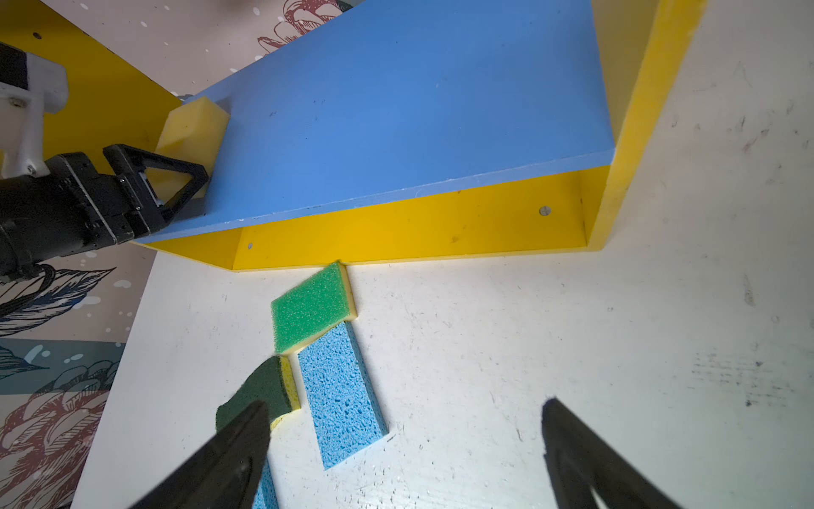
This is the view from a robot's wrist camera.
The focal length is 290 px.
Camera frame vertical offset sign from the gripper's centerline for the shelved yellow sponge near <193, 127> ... up
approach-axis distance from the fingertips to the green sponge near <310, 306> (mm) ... 225
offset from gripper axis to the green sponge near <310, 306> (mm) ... left 115 / down 130
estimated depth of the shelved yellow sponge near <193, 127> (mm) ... 294
